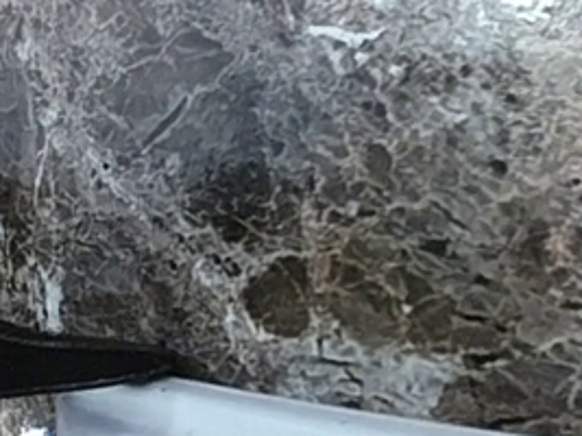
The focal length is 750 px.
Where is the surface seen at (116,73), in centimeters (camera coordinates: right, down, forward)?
(-4.2, -3.5, 17.6)

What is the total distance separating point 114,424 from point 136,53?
83 mm

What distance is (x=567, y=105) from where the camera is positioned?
0.357 ft

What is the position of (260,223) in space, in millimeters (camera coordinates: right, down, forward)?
(-6, 1, 147)

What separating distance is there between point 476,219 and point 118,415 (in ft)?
0.268

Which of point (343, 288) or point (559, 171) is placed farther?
point (343, 288)

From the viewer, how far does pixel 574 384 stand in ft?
0.354

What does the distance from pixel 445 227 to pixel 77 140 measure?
104 mm

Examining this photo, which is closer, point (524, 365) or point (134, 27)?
point (524, 365)

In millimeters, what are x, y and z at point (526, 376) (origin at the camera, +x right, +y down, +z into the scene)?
(37, 25, 113)

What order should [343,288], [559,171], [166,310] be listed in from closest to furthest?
1. [559,171]
2. [343,288]
3. [166,310]

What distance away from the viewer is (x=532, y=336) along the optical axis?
4.43 inches

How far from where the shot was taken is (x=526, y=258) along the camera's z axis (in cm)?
11.3

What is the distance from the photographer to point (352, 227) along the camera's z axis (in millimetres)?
134

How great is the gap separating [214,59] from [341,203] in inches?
1.75

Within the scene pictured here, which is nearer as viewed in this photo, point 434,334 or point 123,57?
point 434,334

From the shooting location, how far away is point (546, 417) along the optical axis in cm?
11.1

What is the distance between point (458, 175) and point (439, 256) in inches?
0.55

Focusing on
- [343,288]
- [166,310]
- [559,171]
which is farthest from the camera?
[166,310]

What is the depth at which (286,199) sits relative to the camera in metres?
0.143

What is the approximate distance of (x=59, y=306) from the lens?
0.627ft

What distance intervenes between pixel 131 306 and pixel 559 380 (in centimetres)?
10.1

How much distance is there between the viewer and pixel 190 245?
0.159 m
